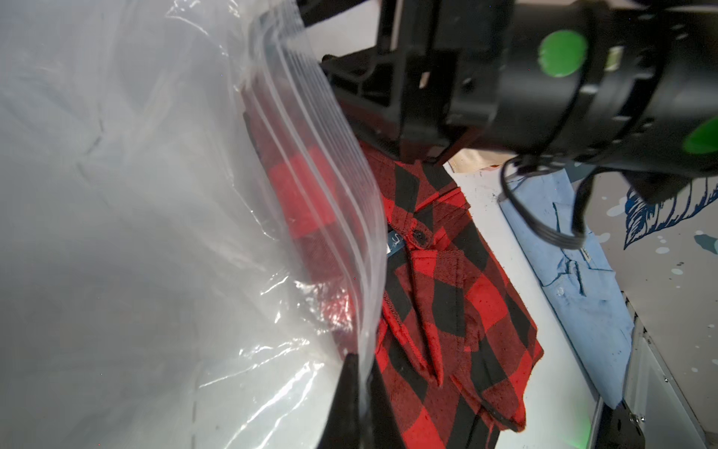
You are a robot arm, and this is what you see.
Check: the spot at x=418, y=212 nearer than 40 cm to camera? Answer yes or no.
yes
Tell me the distance from the viewpoint to the shirt located at x=447, y=272. (Unit: cm)
20 cm
With the spot at x=408, y=220 as zero, what's the depth of the spot at x=635, y=221? (Unit: cm)
24 cm
What distance is the spot at x=539, y=164 from the camera at? (Unit: cm)
11 cm
Camera-to-spot at x=523, y=244 range? (Unit: cm)
35 cm
